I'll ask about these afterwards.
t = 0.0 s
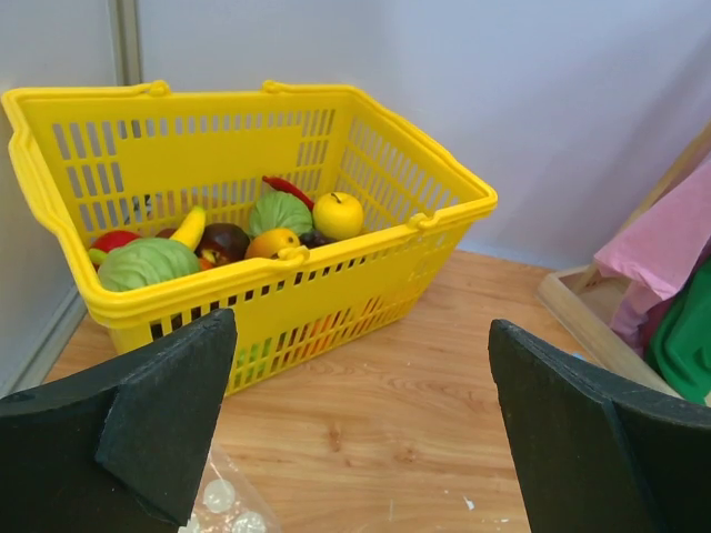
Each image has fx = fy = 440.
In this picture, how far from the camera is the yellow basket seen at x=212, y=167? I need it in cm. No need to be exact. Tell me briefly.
Roughly 59 cm from the viewpoint.
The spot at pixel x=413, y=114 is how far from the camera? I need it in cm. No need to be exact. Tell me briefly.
70 cm from the camera.
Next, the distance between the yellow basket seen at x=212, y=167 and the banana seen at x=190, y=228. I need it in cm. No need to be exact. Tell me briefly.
Looks like 10 cm.
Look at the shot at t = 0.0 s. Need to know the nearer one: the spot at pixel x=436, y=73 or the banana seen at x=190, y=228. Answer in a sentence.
That would be the banana seen at x=190, y=228.
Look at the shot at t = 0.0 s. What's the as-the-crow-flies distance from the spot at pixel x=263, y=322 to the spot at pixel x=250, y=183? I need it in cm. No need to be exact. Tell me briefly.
Around 31 cm, point to point.
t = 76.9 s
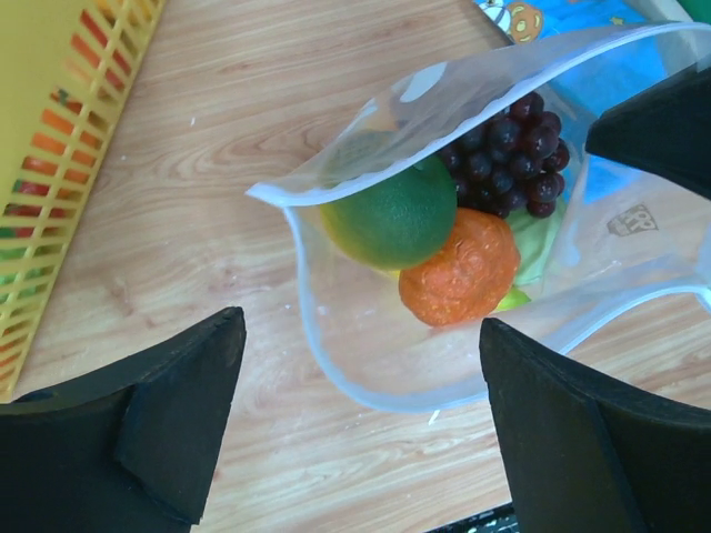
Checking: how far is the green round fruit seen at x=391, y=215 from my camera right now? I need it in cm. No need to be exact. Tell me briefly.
Somewhere near 22 cm.
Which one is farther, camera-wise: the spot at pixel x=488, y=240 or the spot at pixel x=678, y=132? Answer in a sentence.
The farther one is the spot at pixel x=488, y=240.
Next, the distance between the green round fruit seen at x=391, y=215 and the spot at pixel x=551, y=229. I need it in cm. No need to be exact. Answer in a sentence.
It's about 14 cm.
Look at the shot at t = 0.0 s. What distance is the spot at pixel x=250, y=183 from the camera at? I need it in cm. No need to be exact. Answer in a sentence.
The camera is 65 cm from the spot at pixel x=250, y=183.
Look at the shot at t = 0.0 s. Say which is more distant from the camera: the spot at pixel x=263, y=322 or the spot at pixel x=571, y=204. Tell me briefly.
Probably the spot at pixel x=571, y=204.
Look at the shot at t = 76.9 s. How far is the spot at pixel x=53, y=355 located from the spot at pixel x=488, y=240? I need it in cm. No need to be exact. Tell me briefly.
Roughly 36 cm.
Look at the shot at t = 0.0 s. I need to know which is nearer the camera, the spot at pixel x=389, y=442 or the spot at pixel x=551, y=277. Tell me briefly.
Looks like the spot at pixel x=389, y=442.
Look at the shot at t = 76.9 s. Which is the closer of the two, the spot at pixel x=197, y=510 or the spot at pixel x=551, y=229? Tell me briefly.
The spot at pixel x=197, y=510.
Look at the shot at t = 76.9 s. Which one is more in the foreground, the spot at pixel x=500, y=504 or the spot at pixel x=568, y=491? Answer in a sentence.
The spot at pixel x=568, y=491 is in front.
